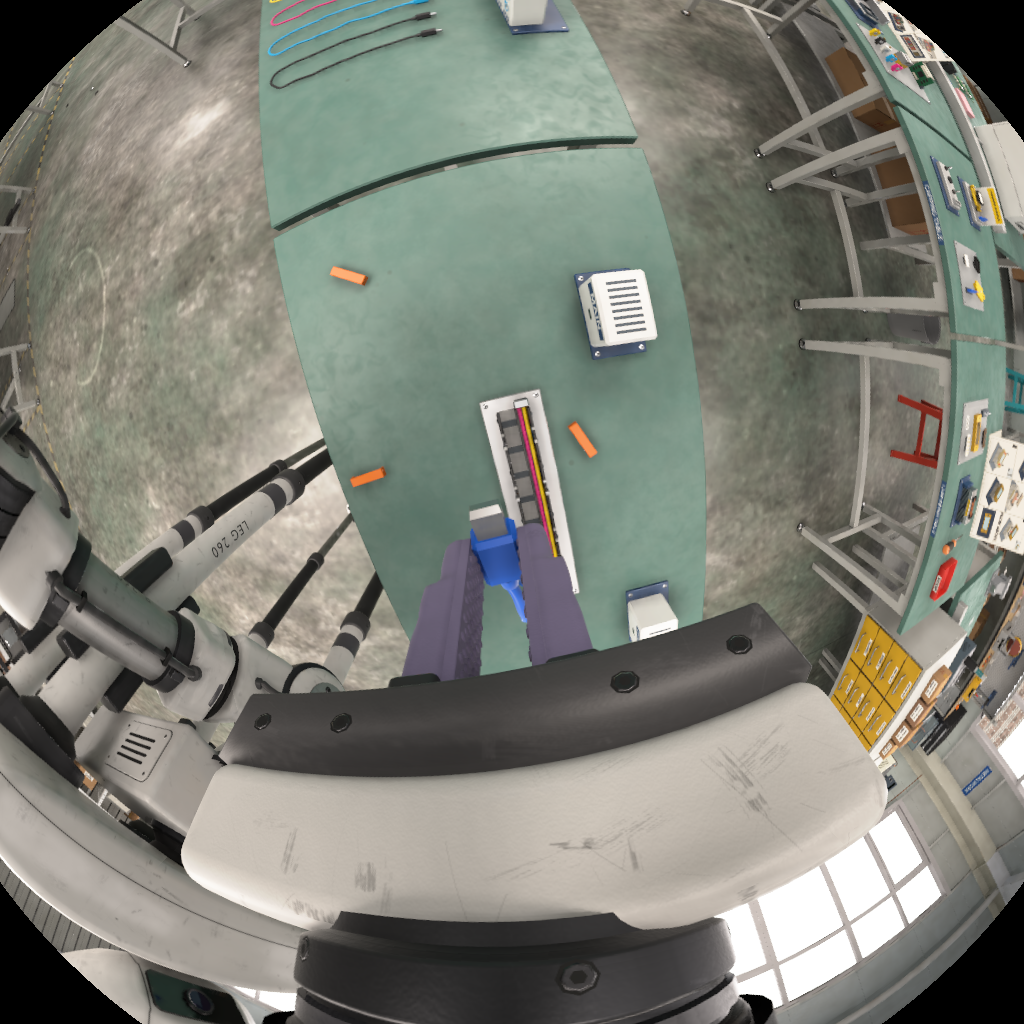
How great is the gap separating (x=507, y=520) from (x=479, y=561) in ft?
0.063

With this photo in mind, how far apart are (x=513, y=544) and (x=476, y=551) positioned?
1.4cm

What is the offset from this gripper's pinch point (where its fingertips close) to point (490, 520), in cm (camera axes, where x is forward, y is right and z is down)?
(-1.5, -0.3, -1.4)

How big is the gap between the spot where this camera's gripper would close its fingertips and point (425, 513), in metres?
0.470

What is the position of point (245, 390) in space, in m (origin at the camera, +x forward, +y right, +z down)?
(1.247, -1.098, -0.500)

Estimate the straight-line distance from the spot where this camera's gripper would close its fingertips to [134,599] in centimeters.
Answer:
26.1

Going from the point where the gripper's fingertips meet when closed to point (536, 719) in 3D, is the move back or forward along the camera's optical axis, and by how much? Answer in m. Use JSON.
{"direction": "back", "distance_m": 0.100}

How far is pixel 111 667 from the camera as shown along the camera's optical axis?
184 millimetres

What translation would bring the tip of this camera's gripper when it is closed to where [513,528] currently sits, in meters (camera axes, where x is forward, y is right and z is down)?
(-0.006, 0.006, -0.010)

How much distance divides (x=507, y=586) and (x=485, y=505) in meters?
0.044

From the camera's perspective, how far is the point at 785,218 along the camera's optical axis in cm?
99.4

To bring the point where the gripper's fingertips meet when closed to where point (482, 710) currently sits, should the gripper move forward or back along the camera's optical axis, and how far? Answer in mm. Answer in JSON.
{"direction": "back", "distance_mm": 96}

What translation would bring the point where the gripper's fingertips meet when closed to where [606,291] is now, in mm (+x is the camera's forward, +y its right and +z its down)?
(242, 118, -280)

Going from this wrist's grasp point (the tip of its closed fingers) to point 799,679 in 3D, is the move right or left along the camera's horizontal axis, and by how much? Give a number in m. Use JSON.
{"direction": "right", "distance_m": 0.050}

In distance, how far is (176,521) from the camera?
145.8cm

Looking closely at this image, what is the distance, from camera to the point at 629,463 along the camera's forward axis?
1.901ft

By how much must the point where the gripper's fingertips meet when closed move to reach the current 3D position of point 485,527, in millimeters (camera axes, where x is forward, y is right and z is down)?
(-13, -5, -11)

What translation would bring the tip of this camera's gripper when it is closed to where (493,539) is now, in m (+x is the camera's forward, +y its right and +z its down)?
(-0.010, -0.002, -0.006)

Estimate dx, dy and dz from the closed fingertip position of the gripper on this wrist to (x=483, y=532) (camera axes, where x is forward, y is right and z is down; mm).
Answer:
(-12, -6, -9)

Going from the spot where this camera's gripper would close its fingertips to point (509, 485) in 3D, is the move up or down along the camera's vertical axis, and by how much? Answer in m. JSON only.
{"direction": "up", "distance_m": 0.057}
